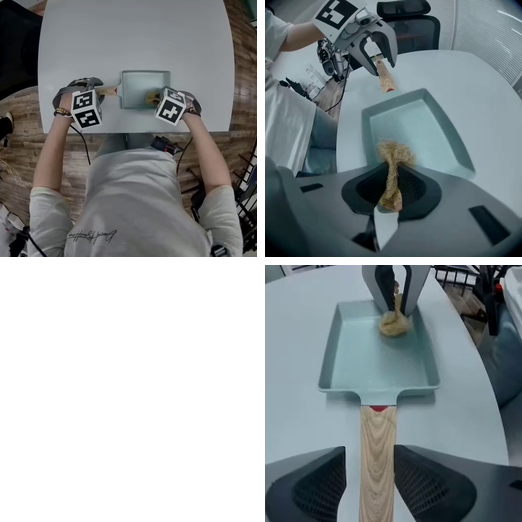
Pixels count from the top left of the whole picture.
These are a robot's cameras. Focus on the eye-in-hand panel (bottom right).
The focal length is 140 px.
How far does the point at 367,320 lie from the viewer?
24.6cm

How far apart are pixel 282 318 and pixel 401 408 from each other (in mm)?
347

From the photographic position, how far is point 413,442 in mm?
169

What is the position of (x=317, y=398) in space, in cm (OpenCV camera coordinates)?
(-10.8, 0.8, 17.9)

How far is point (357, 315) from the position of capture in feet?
0.808

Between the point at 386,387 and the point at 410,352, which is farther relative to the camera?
the point at 410,352

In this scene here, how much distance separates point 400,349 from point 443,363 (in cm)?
7.5

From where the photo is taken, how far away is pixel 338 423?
169 millimetres

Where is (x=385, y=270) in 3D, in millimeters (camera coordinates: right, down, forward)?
(-6, -193, 170)

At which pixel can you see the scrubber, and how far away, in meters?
(395, 325), 0.202 meters

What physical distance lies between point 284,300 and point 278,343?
0.660ft

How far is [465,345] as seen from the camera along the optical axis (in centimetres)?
24.8

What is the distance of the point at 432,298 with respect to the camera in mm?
302

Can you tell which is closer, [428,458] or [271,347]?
[428,458]

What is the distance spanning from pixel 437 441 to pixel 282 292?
1.893 feet

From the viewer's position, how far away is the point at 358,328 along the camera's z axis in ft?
0.769

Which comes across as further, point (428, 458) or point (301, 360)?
point (301, 360)

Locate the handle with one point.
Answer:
(376, 456)

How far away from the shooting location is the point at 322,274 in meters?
0.333
